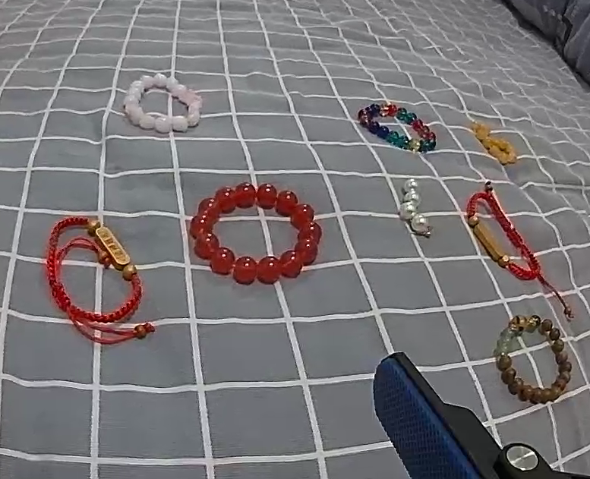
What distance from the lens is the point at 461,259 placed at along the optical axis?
0.301 metres

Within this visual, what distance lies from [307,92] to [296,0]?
0.949ft

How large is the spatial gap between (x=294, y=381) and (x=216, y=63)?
31.6cm

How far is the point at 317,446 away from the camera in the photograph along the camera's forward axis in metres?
0.198

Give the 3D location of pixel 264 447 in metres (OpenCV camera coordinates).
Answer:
(-0.010, 0.092, 0.193)

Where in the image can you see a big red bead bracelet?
(254, 234)

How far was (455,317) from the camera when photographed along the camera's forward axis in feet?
0.878

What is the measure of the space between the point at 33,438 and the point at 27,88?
0.969ft

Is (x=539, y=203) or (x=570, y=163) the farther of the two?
(x=570, y=163)

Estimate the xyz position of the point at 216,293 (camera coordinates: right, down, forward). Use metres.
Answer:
(-0.042, 0.029, 0.245)

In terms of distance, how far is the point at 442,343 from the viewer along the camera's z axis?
252mm

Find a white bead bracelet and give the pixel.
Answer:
[163, 103]

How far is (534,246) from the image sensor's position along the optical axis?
1.094ft

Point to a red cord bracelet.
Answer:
[97,279]

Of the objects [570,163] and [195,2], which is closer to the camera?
[570,163]

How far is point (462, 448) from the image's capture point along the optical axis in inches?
3.09

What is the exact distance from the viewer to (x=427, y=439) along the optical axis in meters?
0.090

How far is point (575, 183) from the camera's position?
41.1 cm

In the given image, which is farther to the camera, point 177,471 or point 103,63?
point 103,63

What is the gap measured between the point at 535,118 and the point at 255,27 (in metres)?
0.347
